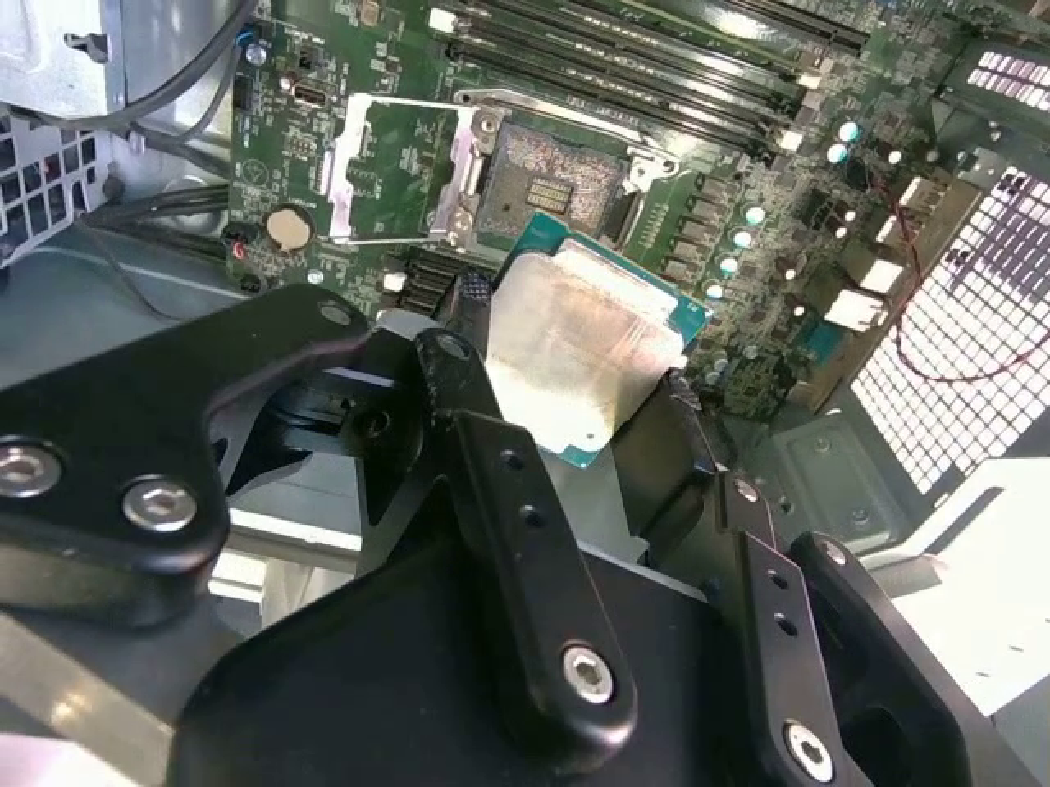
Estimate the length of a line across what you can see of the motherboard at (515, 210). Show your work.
Real span ~ 30.3 cm
Opposite edges: (232, 210), (885, 210)
Span in pixels = 885 - 232 = 653 px
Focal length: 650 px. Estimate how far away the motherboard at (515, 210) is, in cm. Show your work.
Distance = focal length * real span / span in pixels = 650 * 30.3 / 653 = 30.2 cm
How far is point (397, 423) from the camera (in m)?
0.11
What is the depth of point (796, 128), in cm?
26.6
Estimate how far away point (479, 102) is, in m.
0.27
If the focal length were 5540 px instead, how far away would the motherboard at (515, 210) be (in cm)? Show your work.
Distance = focal length * real span / span in pixels = 5540 * 30.3 / 653 = 257.1 cm
